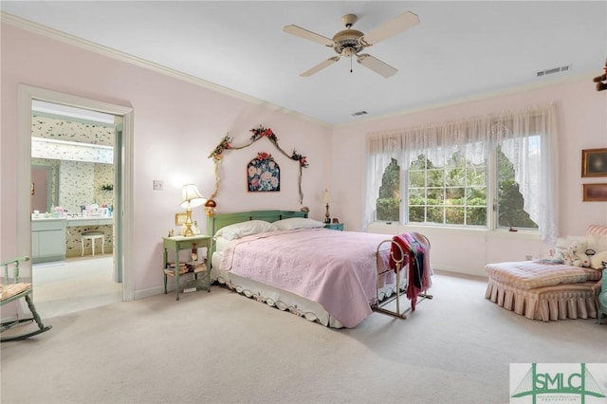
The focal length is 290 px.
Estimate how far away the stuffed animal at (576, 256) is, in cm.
320.1
